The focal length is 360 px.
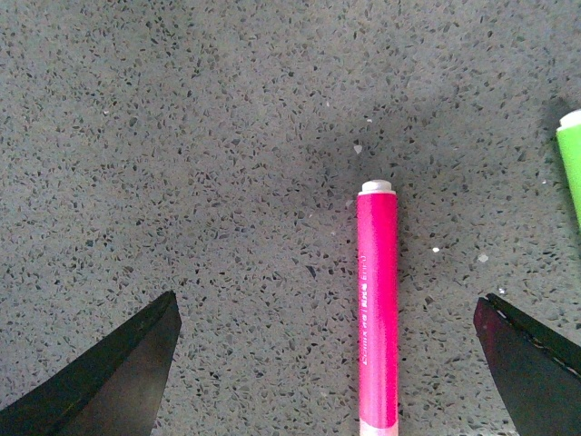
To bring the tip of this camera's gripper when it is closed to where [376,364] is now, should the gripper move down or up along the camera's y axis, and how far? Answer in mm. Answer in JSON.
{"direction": "down", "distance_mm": 32}

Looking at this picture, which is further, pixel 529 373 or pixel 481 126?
pixel 481 126

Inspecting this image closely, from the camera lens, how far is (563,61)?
0.466 ft

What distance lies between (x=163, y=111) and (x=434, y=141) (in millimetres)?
123

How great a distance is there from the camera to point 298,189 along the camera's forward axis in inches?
6.24

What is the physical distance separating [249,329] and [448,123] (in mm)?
122

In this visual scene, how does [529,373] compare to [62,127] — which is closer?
[529,373]

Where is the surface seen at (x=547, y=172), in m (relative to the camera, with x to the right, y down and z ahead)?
(0.102, -0.020, 0.142)

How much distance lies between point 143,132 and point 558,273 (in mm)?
189

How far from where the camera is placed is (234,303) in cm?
16.1

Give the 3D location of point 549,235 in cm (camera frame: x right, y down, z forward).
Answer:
(10.2, 0.5, 14.1)

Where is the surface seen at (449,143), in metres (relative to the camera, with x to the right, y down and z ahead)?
(0.065, -0.033, 0.148)

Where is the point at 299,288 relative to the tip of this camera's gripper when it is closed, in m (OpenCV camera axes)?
(-0.004, 0.006, 0.056)

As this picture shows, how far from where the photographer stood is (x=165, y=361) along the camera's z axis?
0.09m

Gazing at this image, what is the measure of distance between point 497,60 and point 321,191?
89mm

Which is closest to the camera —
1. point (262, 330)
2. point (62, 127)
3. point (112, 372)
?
point (112, 372)

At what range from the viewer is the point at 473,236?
0.15 m

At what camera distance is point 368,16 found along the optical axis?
6.16 inches

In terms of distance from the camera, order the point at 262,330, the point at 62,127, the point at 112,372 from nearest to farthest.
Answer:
1. the point at 112,372
2. the point at 262,330
3. the point at 62,127

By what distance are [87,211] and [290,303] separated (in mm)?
108

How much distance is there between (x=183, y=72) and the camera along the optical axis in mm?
170

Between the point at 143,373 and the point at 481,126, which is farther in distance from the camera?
the point at 481,126

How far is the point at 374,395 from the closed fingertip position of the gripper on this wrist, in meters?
0.06

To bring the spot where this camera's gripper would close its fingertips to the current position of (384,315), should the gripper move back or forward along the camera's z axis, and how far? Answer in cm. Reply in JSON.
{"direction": "forward", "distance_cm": 3.7}

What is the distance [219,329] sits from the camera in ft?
0.53

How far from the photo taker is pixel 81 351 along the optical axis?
0.564ft

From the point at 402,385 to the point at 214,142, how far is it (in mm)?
133
